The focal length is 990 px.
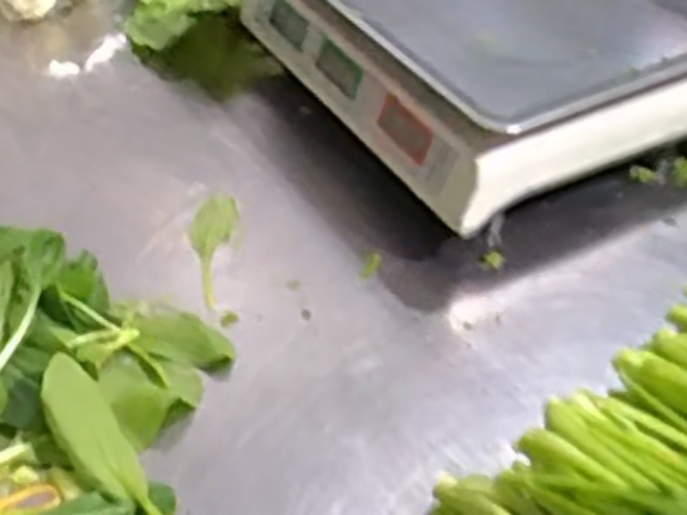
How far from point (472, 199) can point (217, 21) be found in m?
0.330

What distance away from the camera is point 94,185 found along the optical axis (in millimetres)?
761

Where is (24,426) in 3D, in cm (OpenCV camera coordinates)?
(-18.6, 9.9, 56.2)

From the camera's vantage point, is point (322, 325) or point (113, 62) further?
point (113, 62)

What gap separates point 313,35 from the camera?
78.1 centimetres

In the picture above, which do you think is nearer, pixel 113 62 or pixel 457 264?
pixel 457 264

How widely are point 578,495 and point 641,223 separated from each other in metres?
0.340

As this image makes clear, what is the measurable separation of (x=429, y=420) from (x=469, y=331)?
0.085m

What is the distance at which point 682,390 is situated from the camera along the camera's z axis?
0.567m

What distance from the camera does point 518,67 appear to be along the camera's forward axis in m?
0.715

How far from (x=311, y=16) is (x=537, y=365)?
323 mm

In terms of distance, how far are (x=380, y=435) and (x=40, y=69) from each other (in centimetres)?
50.7

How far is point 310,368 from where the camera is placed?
632 millimetres

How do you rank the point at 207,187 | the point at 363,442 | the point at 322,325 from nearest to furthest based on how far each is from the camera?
the point at 363,442 < the point at 322,325 < the point at 207,187

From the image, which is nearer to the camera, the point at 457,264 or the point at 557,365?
the point at 557,365

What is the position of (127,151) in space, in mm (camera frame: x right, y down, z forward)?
(-175, -86, 789)

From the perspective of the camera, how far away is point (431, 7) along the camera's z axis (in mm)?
784

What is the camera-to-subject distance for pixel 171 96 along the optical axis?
0.855 metres

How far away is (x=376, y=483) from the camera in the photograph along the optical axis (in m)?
0.562

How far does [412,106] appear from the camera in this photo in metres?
0.709

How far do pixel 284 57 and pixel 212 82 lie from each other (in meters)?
0.077

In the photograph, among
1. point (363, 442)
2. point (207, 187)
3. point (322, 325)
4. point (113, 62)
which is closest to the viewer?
point (363, 442)

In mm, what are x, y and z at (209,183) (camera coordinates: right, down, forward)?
(-104, -57, 762)
